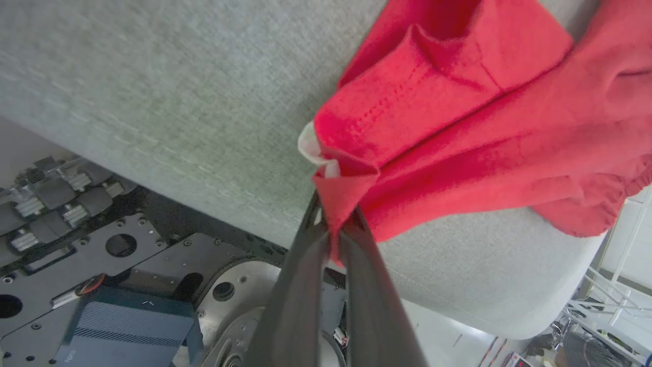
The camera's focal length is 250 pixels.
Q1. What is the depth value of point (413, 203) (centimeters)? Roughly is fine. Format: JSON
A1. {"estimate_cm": 14}

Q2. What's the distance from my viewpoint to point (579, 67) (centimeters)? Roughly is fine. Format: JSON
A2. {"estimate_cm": 13}

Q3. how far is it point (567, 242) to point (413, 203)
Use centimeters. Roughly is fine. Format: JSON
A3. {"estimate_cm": 26}

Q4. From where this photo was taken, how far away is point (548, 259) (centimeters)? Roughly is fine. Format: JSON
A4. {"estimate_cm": 26}

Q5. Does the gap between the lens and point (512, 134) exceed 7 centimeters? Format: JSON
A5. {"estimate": true}

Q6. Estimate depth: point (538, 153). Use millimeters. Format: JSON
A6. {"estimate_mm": 151}

